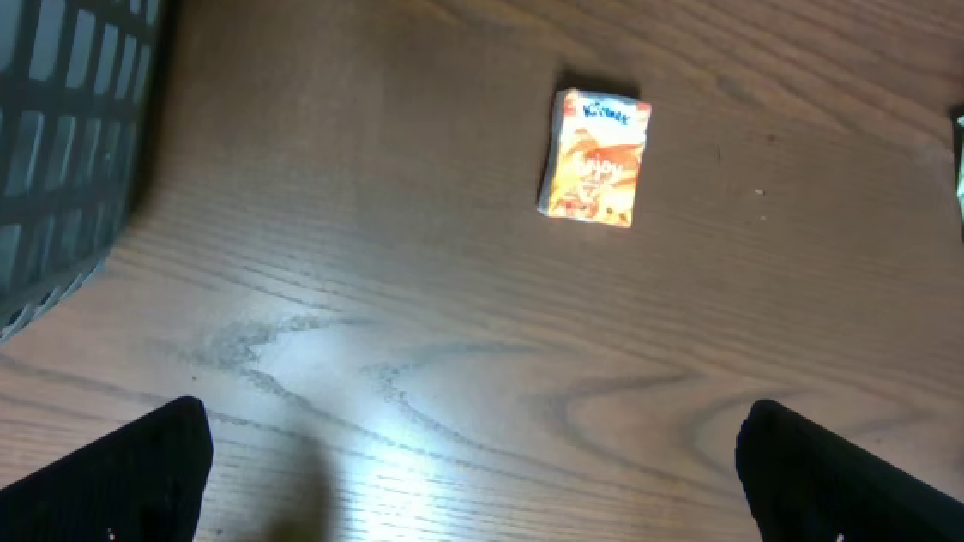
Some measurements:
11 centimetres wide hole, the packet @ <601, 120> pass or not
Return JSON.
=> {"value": true}
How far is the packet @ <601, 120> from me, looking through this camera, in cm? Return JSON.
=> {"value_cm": 30.9}
